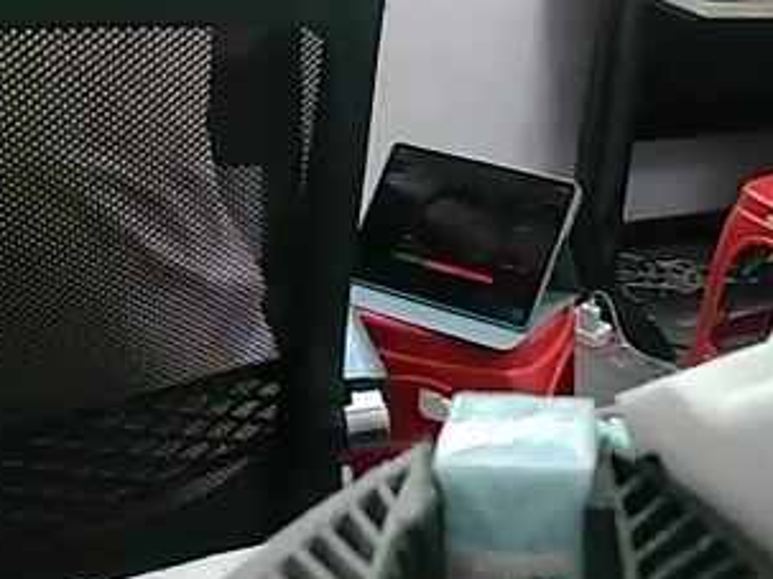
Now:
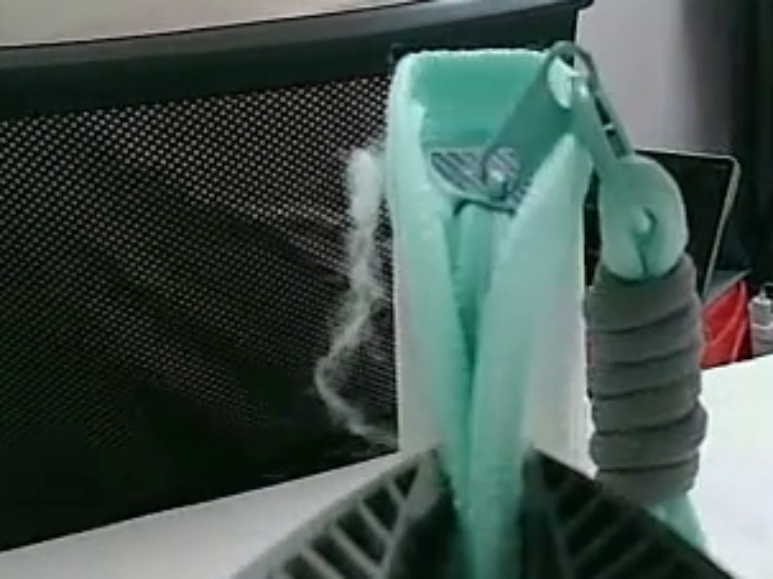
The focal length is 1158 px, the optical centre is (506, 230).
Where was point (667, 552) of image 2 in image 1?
on the gripper
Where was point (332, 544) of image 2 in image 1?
on the gripper
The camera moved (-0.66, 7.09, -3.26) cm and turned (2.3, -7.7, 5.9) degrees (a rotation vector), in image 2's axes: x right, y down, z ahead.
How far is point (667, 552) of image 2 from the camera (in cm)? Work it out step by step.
Match in image 1: it moves with the camera, so can't triangulate
Depth by eye ≈ 11.4 cm
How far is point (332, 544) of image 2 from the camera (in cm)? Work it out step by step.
Match in image 1: it moves with the camera, so can't triangulate
Depth by eye ≈ 11.2 cm
